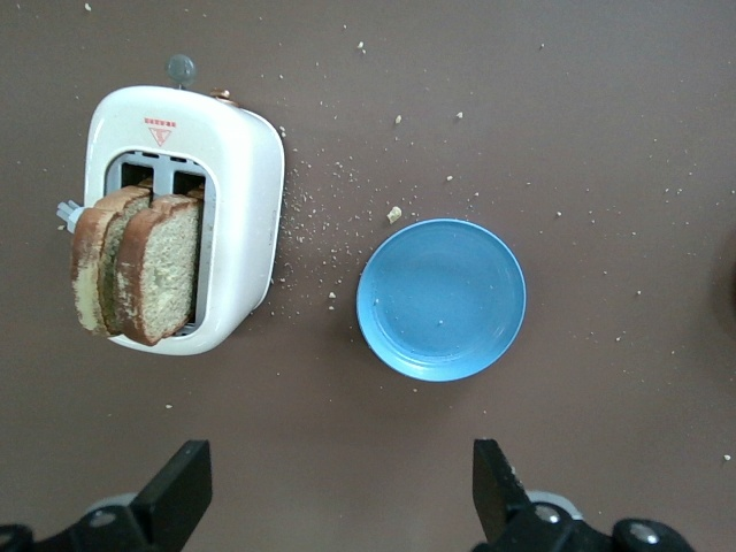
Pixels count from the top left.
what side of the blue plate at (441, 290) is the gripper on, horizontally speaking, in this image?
left
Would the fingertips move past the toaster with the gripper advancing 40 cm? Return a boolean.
true
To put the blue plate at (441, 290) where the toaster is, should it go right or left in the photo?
left
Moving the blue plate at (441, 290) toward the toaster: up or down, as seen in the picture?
up
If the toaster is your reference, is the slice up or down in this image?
down
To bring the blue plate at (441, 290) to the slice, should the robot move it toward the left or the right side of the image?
left
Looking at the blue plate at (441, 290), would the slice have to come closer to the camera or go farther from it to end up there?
farther
